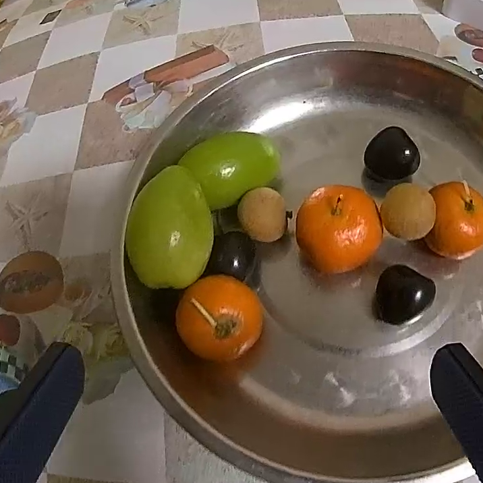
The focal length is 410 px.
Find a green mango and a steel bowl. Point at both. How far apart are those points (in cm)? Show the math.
Green mango: pixel (168, 229), depth ≈ 16.9 cm
Steel bowl: pixel (329, 408), depth ≈ 17.0 cm
Difference across the image ≈ 10.5 cm
Depth difference = 17.0 - 16.9 = 0.1 cm
Straight-line distance = sqrt(difference across the image^2 + depth difference^2) = sqrt(10.5^2 + 0.1^2) = 10.5 cm
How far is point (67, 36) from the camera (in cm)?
32.9
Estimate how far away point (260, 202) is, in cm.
19.4
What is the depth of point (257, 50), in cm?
27.9
